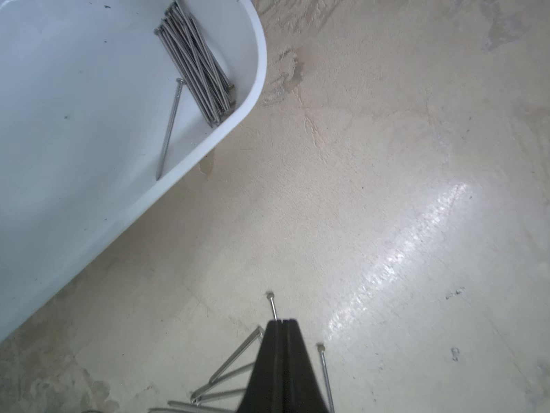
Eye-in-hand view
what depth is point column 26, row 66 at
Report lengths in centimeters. It's roughly 18.6 centimeters from the lens.
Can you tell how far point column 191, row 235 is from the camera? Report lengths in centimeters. Approximately 20.7 centimeters.
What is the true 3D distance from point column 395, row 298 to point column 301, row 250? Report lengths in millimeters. The distance is about 87 millimeters.
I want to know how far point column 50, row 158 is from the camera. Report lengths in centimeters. Somewhere near 20.4 centimeters.
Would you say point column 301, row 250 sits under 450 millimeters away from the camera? yes
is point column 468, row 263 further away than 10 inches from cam no
